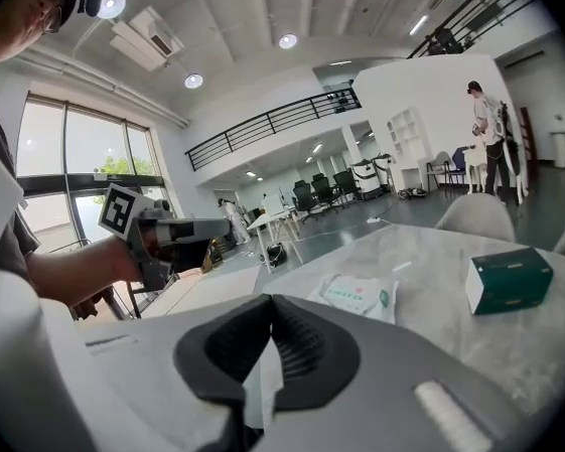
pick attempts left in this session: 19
Input: Which one is less deep in the scene, the spot at (208, 300) or the spot at (167, 141)?
Output: the spot at (208, 300)
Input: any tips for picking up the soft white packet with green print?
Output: Pinch it gently by an edge or across the middle, since it looks soft and could crumple or slip.
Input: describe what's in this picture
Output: A wide-angle view from a gripper over a table with a white packet and a dark green box, in a bright high-ceilinged room with big windows, office chairs and a few people.
Input: Tell me the distance from the camera to the spot at (312, 239). In cm, please.
Output: 309 centimetres
Input: Could you estimate how far the pack at (356, 295) is from the camera, in cm?
Output: 33 centimetres
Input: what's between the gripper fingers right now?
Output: Nothing that I can see
Input: Quick one: depth of the spot at (364, 192), in cm?
Output: 416 centimetres
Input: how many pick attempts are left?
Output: 19 pick attempts
